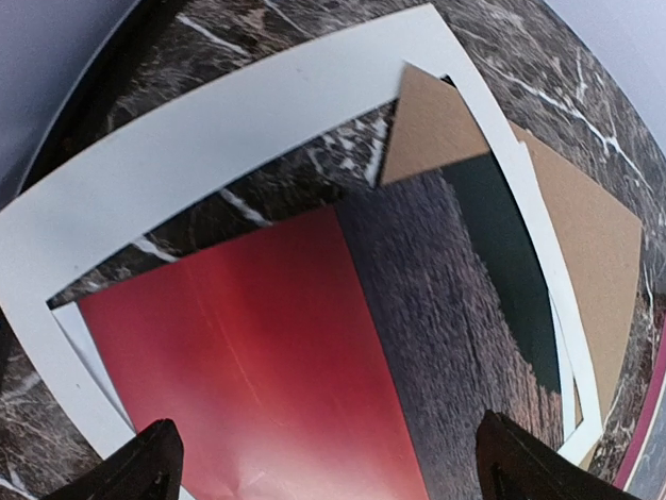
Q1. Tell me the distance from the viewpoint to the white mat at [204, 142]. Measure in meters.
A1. About 0.160 m from the camera.

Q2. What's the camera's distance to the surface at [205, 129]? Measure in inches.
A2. Around 6.3 in.

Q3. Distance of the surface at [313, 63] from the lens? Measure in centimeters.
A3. 17.8 cm from the camera.

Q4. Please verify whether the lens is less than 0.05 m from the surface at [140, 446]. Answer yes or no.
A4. no

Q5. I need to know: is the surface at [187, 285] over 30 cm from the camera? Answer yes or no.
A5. no

